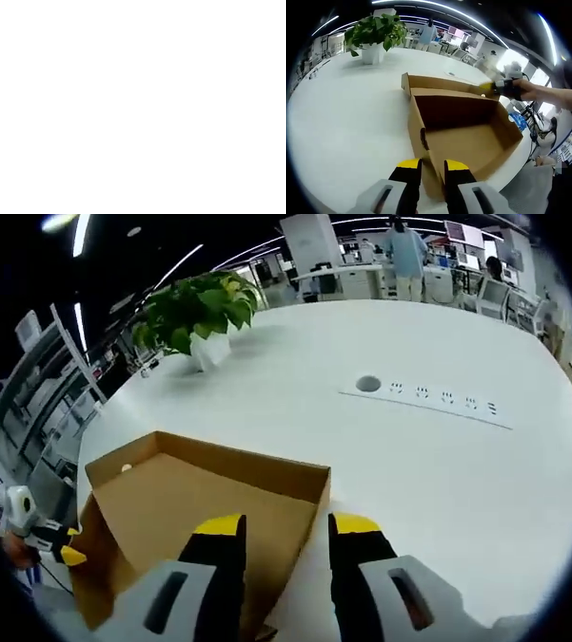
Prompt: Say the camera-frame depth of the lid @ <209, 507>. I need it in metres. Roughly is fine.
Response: The depth is 0.2 metres.

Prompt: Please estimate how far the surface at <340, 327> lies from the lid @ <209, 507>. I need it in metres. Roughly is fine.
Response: About 0.5 metres.

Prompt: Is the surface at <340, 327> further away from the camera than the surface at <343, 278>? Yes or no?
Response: no

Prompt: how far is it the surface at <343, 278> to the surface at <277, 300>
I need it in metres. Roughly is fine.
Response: I'd say 2.9 metres.

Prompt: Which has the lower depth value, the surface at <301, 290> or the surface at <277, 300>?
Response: The surface at <301, 290> is closer to the camera.

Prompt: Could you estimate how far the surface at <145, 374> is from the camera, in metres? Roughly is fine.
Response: 0.9 metres from the camera.

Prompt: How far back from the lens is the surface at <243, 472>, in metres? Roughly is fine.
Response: 0.2 metres, roughly.

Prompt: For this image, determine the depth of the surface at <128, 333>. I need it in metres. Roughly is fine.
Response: Roughly 4.0 metres from the viewpoint.

